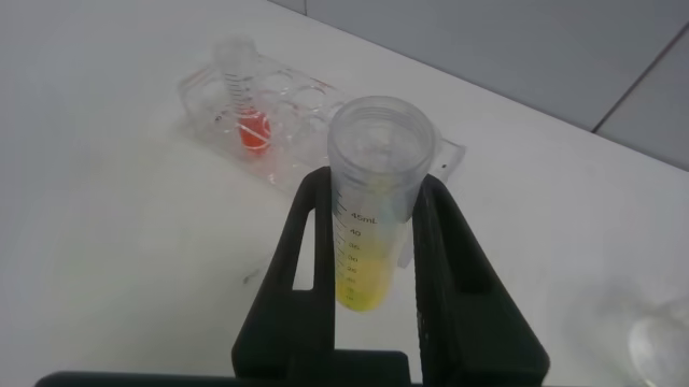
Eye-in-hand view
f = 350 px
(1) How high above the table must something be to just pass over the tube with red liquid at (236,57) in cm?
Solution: Its top is 12.6 cm up.
